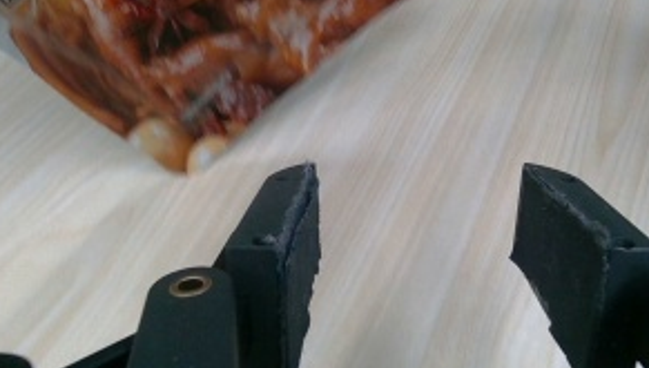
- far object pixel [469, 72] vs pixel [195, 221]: pixel [469, 72]
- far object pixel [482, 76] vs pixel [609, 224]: pixel [482, 76]
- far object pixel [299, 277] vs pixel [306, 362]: pixel [306, 362]
